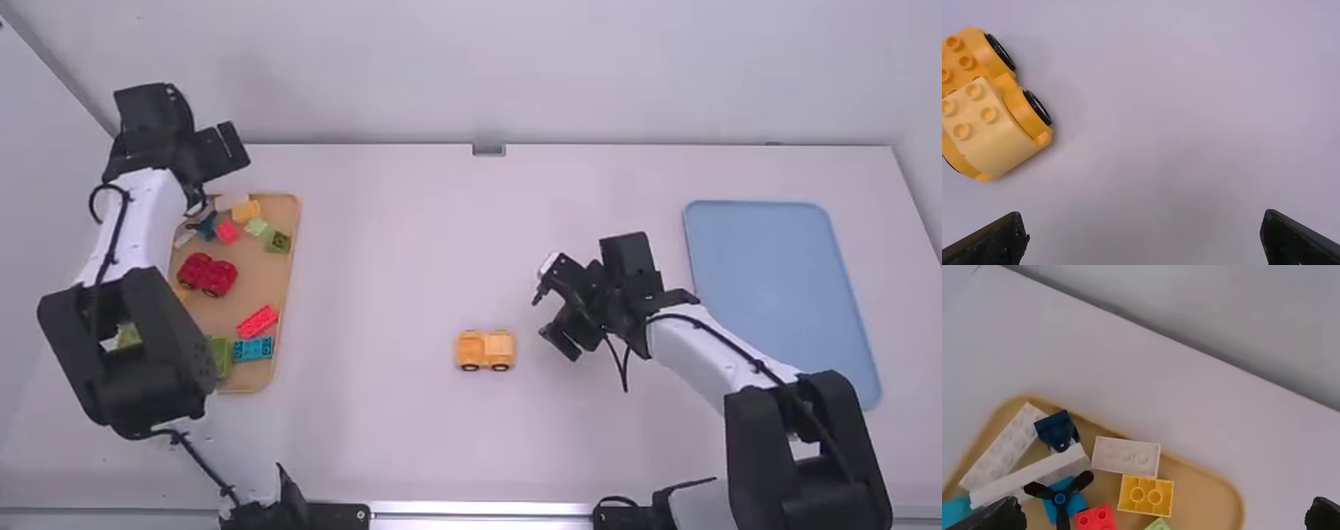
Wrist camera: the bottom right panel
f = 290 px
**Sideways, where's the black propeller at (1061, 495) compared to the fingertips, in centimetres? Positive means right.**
-8.9

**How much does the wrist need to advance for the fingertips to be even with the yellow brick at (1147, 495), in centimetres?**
13.4

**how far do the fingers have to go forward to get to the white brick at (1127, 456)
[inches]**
6.4

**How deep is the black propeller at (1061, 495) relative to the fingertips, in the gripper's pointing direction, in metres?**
0.127

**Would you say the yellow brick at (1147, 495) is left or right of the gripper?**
left

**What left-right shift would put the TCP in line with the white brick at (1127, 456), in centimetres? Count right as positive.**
-3.4

